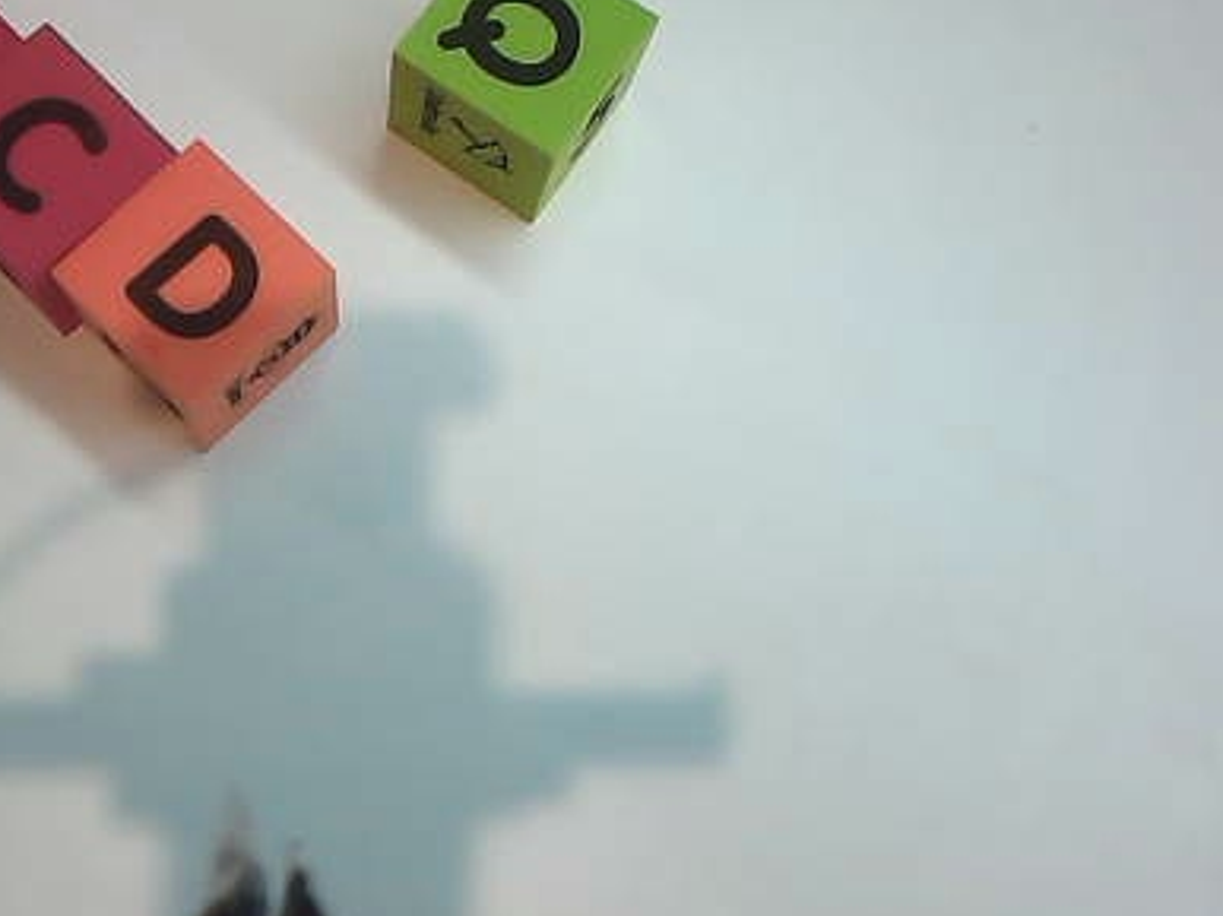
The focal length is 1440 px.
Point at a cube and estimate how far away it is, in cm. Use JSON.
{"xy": [518, 61], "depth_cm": 37.5}
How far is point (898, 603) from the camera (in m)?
0.392
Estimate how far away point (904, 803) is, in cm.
37.8
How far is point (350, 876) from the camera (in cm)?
36.8
